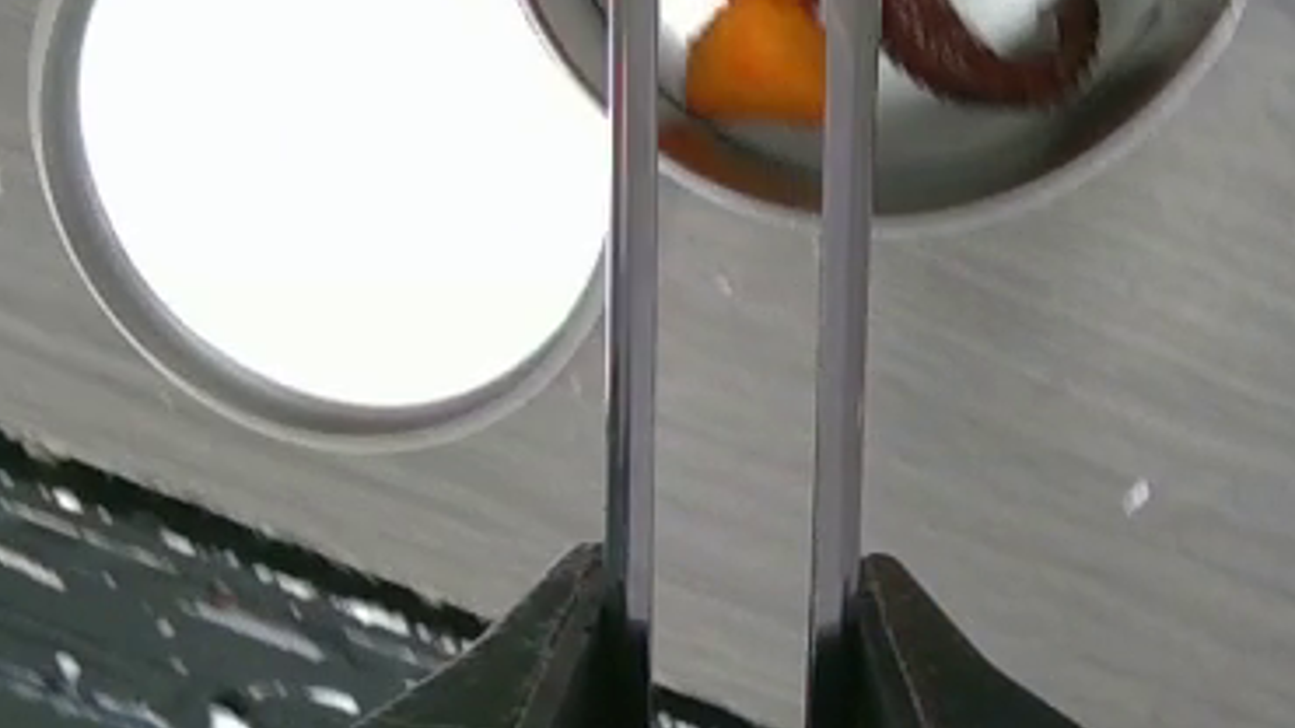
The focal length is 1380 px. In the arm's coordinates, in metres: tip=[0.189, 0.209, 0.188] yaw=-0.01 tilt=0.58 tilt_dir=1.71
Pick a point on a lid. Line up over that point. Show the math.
Lid: at (323, 162)
Spot straight below the gripper: (819, 262)
Gap right in the image ≈ -0.116 m
Gap up in the image ≈ 0.023 m
Image right, in the arm's axes = (cos(yaw), sin(yaw)) = (cos(-0.01), sin(-0.01)) = (1.000, -0.010)
Image up, in the arm's axes = (-sin(yaw), cos(yaw)) = (0.010, 1.000)
Move = gap right × image right + gap up × image up = -0.116 × (1.000, -0.010) + 0.023 × (0.010, 1.000) = (-0.116, 0.024) m
New position = tip + move = (0.189, 0.209) + (-0.116, 0.024) = (0.073, 0.233) m
Length of the move = √((-0.116)² + 0.024²) = 0.118 m
Lined up to begin with (within 0.02 m)? 0.118 ≥ 0.02, so no
